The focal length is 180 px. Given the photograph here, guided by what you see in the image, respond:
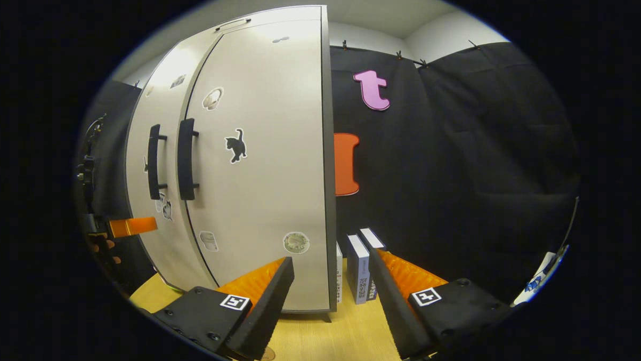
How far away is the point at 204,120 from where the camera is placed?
211mm

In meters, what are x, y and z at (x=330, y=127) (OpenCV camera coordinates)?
(0.014, -0.091, 0.248)

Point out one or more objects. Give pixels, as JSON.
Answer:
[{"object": "bench", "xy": [351, 339]}]

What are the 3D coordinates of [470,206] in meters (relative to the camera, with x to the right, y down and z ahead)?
(0.739, 0.141, 0.590)

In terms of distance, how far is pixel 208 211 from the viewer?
22.7 centimetres

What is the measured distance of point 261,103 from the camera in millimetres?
225

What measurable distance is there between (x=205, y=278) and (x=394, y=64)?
1340 millimetres

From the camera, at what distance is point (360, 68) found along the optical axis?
72.9 cm

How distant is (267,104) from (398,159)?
2.351ft

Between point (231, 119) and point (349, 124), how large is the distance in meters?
0.621

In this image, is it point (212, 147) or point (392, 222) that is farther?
point (392, 222)

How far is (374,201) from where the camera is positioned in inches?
30.85

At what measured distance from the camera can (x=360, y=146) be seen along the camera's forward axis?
75.7cm

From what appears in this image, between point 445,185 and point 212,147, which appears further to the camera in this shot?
point 445,185

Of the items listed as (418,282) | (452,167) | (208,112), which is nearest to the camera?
(418,282)

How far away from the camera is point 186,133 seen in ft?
0.578

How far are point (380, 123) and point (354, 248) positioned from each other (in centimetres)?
64.7

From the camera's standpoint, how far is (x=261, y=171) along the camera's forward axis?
0.770 ft
